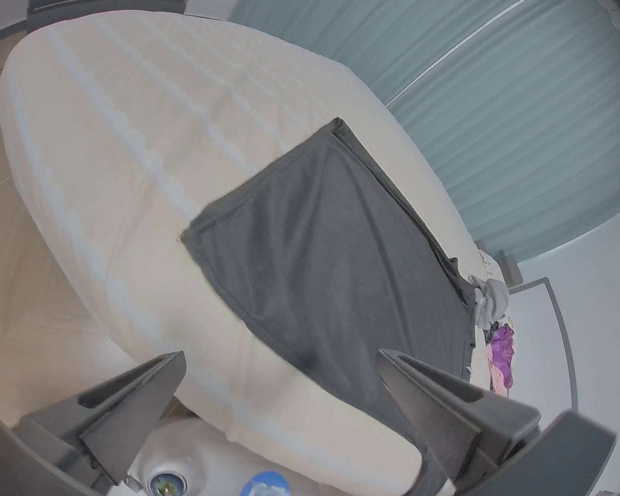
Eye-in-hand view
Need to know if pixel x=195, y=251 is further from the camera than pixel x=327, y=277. no
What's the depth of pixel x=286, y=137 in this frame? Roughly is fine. 249 mm, roughly.
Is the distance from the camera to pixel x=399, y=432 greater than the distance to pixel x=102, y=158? yes
